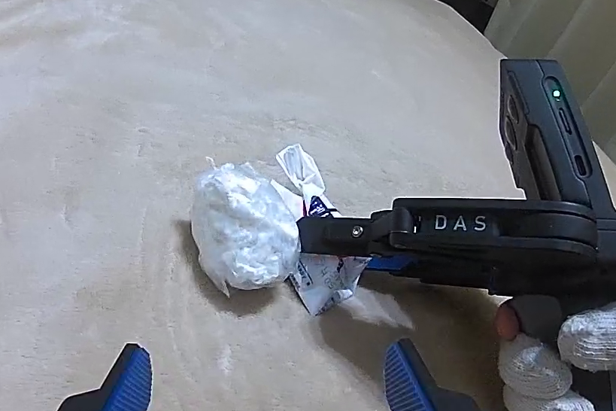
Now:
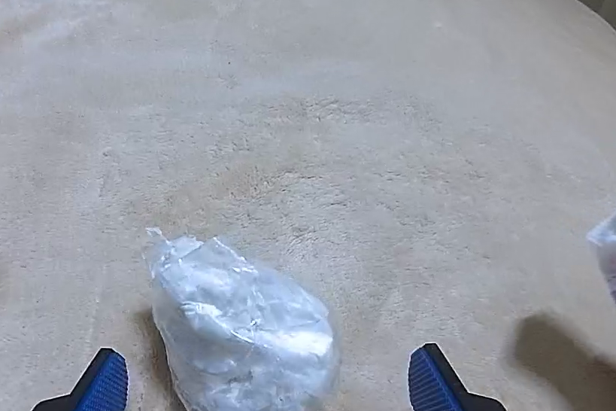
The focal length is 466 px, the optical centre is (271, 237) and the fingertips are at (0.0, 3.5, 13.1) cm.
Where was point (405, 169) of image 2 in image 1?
[338, 170]
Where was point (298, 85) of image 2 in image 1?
[270, 106]
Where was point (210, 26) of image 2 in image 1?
[207, 54]
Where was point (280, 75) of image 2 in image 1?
[258, 98]
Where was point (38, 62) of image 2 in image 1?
[85, 60]
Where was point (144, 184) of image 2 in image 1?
[168, 154]
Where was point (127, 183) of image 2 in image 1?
[156, 151]
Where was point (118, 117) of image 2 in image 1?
[149, 108]
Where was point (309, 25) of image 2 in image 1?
[281, 64]
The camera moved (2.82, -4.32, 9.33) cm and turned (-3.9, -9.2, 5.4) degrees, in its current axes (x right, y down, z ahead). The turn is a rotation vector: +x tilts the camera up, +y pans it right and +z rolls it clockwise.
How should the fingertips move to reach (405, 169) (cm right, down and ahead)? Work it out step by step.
Match in image 1: (338, 170)
Lens distortion: small
With the camera's turn undone = (338, 170) rotated by (3.9, 9.2, -5.4) degrees = (410, 124)
Shift in y = 124 - 169 = -45 px
Pixels from centre = 124 - 237 = -113 px
Depth = (focal length * move down - pixels from centre * move ahead) / shift = (466 * (-4.32) - (-113) * 9.33) / (-45) = (-2013.12 - (-1054.29)) / (-45) = -958.83 / (-45) = 21.3 cm
Right of the camera ~ 6.4 cm
Down from the camera ~ -3.2 cm
From the fingertips = (right, down, depth) - fingertips = (6.4, -3.2, 21.3) - (0.0, 3.5, 13.1) = (6.4, -6.7, 8.2) cm
Between the fingers? no
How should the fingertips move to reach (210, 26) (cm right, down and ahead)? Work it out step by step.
Match in image 1: (207, 54)
Lens distortion: noticeable, but triangulation still works here
With the camera's turn undone = (207, 54) rotated by (3.9, 9.2, -5.4) degrees = (263, 22)
Shift in x = 263 - 210 = 53 px
Pixels from centre = 263 - 271 = -8 px
Depth = (focal length * move right - pixels from centre * move ahead) / shift = (466 * 2.82 - (-8) * 9.33) / 53 = (1314.12 - (-74.64)) / 53 = 1388.76 / 53 = 26.2 cm
Right of the camera ~ -3.7 cm
Down from the camera ~ -12.8 cm
From the fingertips = (right, down, depth) - fingertips = (-3.7, -12.8, 26.2) - (0.0, 3.5, 13.1) = (-3.7, -16.3, 13.1) cm
Between the fingers? no
